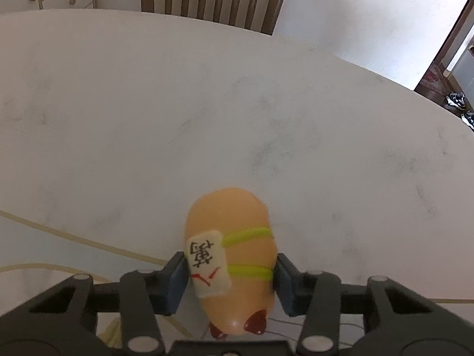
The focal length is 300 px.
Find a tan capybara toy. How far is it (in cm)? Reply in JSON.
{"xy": [230, 245], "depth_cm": 11.8}
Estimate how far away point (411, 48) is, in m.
0.84
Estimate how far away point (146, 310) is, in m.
0.07
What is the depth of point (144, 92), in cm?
25.0
